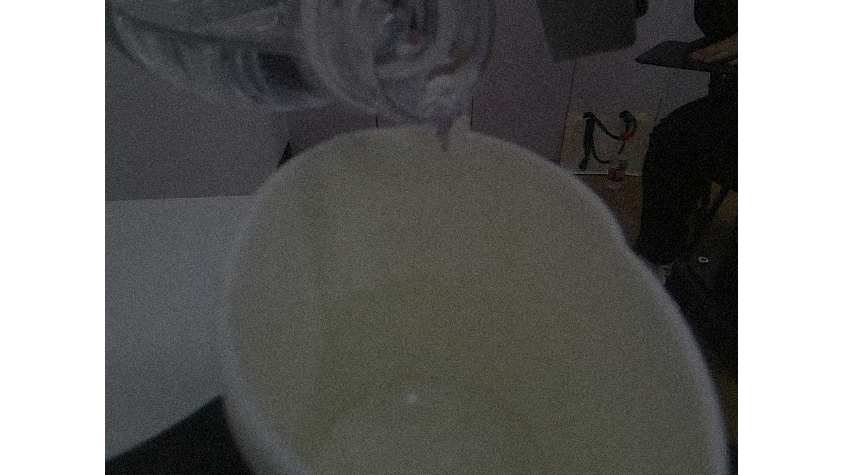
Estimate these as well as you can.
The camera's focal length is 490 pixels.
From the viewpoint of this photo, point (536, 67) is 76.1 inches away.
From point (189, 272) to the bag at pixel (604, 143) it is 75.1 inches.
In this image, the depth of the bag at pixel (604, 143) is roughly 79.0 inches.
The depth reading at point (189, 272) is 15.0 inches.
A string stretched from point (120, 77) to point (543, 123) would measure 62.9 inches.
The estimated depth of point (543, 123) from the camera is 81.0 inches.
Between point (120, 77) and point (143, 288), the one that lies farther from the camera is point (120, 77).
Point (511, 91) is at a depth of 77.9 inches.
